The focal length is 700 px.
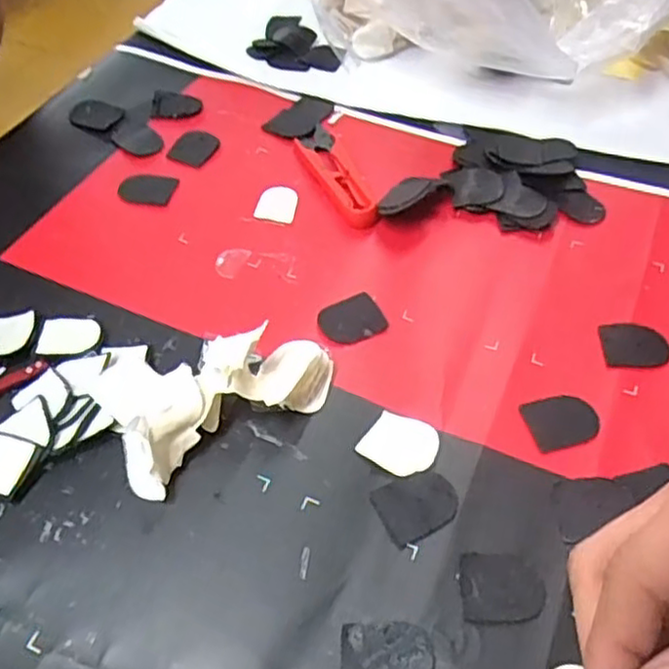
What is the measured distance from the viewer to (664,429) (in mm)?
331

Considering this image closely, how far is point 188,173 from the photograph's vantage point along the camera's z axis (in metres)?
0.457

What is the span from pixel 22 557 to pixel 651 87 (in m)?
0.520

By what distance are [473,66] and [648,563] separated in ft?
1.389

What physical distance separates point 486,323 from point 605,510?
0.380 ft

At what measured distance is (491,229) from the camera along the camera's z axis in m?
0.423

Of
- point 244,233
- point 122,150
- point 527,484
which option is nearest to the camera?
point 527,484

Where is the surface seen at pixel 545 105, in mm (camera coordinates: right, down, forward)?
(161, -175, 532)

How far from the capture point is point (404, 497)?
30.8cm

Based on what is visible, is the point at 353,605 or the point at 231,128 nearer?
the point at 353,605

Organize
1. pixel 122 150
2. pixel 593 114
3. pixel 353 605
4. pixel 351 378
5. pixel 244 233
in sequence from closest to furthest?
pixel 353 605, pixel 351 378, pixel 244 233, pixel 122 150, pixel 593 114

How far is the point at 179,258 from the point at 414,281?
136 mm

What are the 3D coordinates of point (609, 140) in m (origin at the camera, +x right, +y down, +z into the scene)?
(0.214, -0.151, 0.542)

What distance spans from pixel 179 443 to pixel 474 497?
13.3 centimetres

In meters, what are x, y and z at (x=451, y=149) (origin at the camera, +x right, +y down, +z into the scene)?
(0.079, -0.126, 0.474)

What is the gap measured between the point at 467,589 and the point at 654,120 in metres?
0.406

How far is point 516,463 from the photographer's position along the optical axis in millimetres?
319

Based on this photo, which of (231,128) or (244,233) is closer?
(244,233)

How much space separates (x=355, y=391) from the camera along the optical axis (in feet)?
1.120

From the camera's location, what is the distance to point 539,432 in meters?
0.331

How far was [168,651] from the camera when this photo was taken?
0.266 m

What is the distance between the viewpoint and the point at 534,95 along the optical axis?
0.524m

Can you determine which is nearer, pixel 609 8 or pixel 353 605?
pixel 353 605
